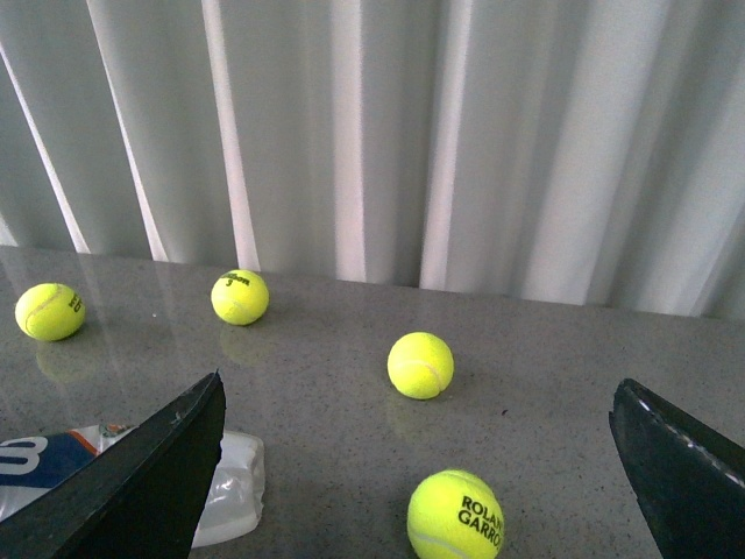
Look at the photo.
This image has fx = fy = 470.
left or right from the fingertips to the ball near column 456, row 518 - Right
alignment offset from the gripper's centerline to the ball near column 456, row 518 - Right by 46 millimetres, then down by 212 millimetres
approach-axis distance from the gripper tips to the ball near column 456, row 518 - 108 millimetres
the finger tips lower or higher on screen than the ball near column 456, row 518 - Higher
